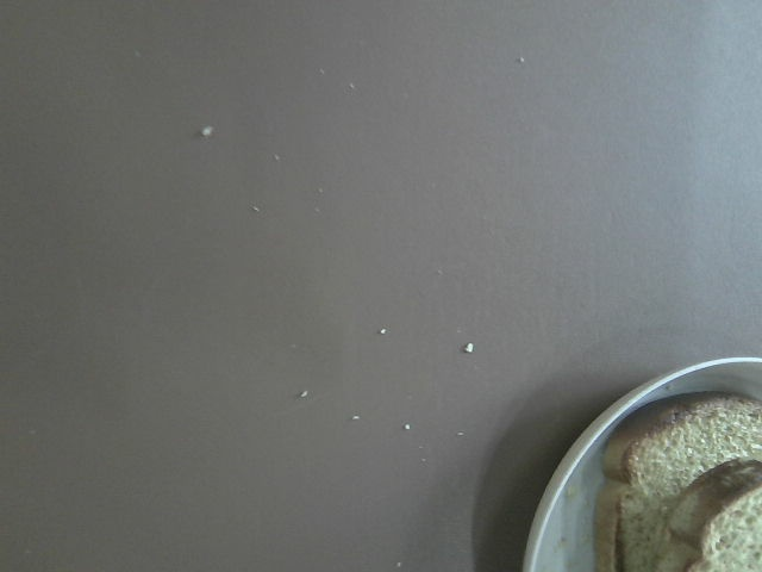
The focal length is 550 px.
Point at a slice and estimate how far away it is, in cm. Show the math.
Position in the image: (679, 437)
Endpoints: (595, 539), (734, 396)
Size in pixels = sqrt((734 - 595)^2 + (539 - 396)^2) = 199 px
Actual size: about 9.6 cm
Distance = focal length * actual size / size in pixels = 550 * 9.6 / 199 = 26.5 cm
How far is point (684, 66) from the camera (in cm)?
26.7
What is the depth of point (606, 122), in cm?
26.0
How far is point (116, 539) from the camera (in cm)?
22.4
